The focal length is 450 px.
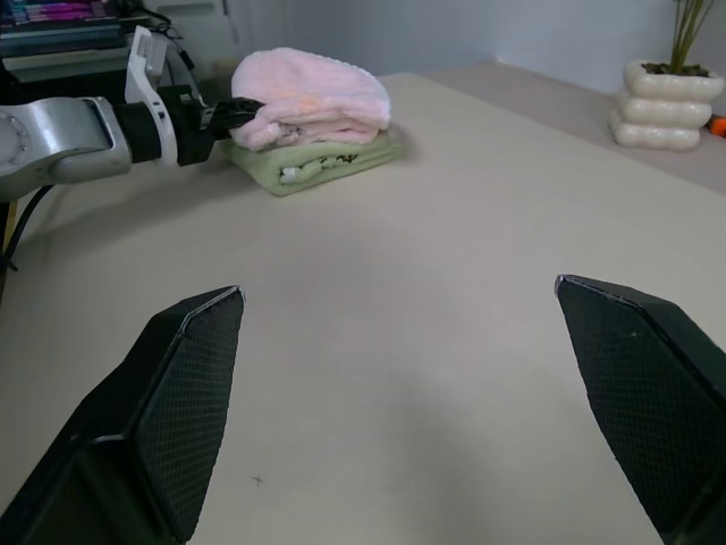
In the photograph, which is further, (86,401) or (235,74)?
(235,74)

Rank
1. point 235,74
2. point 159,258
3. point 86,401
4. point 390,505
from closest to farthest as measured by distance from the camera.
point 86,401 → point 390,505 → point 159,258 → point 235,74

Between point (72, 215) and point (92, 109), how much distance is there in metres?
0.117

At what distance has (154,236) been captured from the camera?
383mm

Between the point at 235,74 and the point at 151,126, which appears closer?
the point at 151,126

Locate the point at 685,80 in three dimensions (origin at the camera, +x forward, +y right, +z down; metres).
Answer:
(0.474, 0.351, -0.203)

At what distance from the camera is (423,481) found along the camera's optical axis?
0.656 ft

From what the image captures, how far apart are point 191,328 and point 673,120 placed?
0.597m

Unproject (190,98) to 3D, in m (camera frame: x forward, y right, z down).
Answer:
(0.388, -0.145, -0.150)

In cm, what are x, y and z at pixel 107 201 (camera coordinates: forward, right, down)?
(43.0, -24.1, -6.6)

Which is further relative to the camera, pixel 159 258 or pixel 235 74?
pixel 235 74

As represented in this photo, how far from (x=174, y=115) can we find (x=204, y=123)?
2.6 cm

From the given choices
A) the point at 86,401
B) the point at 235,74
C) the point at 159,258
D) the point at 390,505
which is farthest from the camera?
the point at 235,74

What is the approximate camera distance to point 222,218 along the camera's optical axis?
40.2cm

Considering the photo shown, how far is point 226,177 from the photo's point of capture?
1.533ft

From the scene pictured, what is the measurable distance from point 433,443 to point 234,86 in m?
0.401

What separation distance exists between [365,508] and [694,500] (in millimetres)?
158

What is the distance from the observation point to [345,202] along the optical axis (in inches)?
16.58

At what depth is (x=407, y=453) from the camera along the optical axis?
212 mm

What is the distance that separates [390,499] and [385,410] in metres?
0.046

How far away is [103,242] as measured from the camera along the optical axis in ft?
1.239

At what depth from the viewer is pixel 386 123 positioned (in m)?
0.433

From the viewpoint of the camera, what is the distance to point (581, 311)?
92 millimetres
